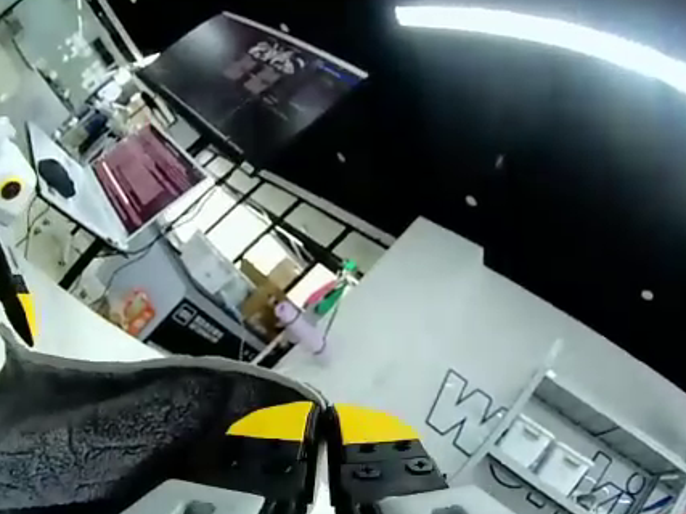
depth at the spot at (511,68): 1654 millimeters
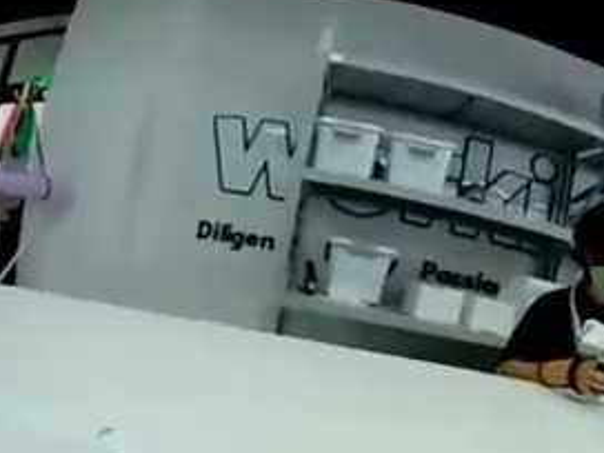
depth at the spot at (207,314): 2707 millimeters
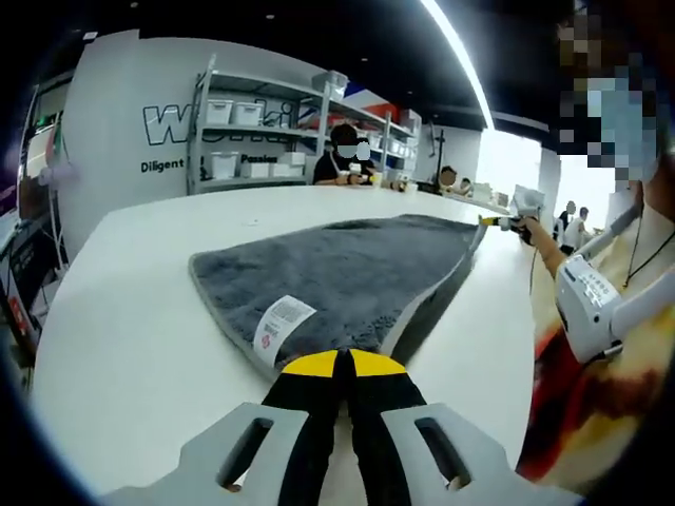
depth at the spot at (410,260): 361 millimeters
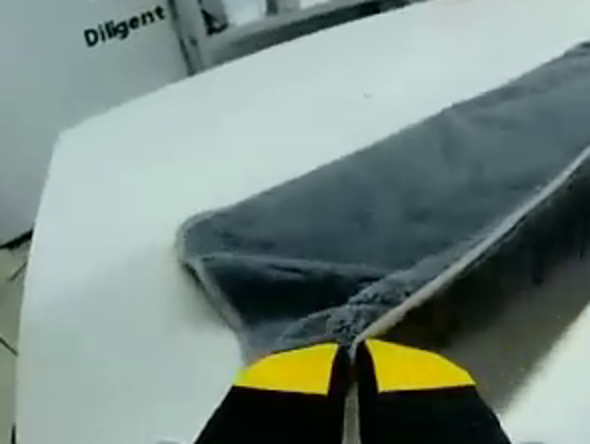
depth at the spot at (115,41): 2316 millimeters
